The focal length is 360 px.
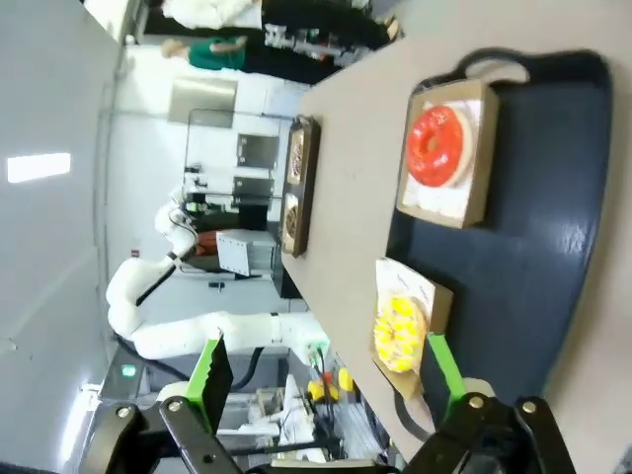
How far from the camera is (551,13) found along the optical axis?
0.227m

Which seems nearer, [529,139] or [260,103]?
[529,139]

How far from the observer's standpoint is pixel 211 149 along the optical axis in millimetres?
3947

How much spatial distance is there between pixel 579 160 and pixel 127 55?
14.758ft

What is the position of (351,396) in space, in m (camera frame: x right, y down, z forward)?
(0.094, 0.421, 0.938)

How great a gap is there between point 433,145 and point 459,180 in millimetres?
60

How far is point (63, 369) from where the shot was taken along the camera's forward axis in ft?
8.384

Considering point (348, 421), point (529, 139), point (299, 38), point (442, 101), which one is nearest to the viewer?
point (529, 139)

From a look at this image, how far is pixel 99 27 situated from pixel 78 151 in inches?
48.59

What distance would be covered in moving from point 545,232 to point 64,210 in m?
3.405

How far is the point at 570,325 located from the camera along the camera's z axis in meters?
0.212

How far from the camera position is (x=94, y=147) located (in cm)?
316.5

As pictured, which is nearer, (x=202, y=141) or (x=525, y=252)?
(x=525, y=252)

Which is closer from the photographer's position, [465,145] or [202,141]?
[465,145]

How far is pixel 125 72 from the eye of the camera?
11.174ft

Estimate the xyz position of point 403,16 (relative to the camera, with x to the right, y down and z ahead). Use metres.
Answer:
(0.563, -1.499, 1.964)

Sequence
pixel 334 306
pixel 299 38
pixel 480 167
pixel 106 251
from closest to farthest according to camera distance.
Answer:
pixel 480 167, pixel 334 306, pixel 299 38, pixel 106 251

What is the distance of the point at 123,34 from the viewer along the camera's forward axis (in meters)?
3.182

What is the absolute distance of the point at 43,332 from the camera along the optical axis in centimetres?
222.3

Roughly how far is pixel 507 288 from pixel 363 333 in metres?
0.334

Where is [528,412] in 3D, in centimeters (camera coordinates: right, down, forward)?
(6.5, 5.2, 8.9)

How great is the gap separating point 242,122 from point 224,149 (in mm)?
378

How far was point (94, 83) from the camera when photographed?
2.791 meters
